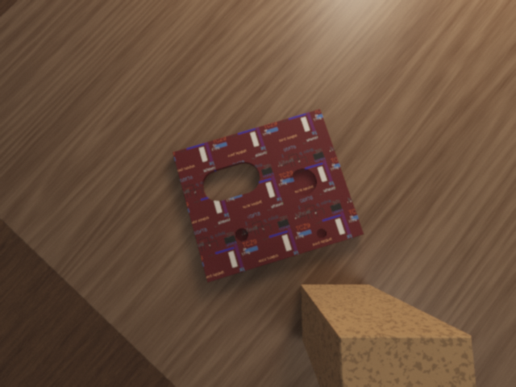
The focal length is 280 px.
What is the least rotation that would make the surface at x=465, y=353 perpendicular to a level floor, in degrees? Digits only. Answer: 90
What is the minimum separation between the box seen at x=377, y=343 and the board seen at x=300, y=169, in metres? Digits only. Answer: 0.03
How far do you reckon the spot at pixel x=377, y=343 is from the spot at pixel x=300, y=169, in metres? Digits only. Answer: 0.20
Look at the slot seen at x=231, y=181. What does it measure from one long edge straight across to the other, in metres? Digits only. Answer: 0.04
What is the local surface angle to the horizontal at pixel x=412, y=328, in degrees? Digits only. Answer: 90
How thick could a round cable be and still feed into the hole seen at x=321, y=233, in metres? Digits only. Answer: 0.01
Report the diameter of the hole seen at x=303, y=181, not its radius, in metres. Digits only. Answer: 0.03
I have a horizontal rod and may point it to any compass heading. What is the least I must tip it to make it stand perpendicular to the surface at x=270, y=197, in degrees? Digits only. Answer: 90
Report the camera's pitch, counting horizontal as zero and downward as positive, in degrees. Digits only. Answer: 82
